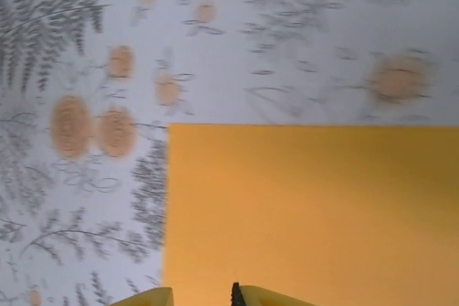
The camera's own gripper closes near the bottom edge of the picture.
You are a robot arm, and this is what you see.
Hey, is the hand aimed at the orange-yellow paper sheet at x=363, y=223 to within about 50 millimeters? Return a boolean.
False
Measured only along the gripper's pointing direction, how far away from the fingertips is the orange-yellow paper sheet? Give it in mm. Roughly is fine.
Around 44 millimeters to go.
